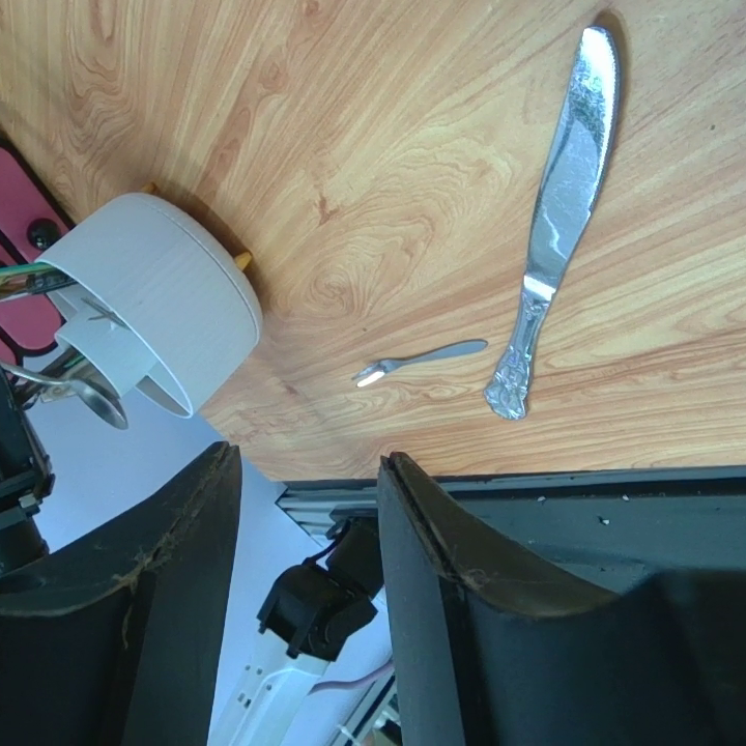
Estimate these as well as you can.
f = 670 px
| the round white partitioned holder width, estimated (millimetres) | 138 |
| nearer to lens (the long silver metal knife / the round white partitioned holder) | long silver metal knife |
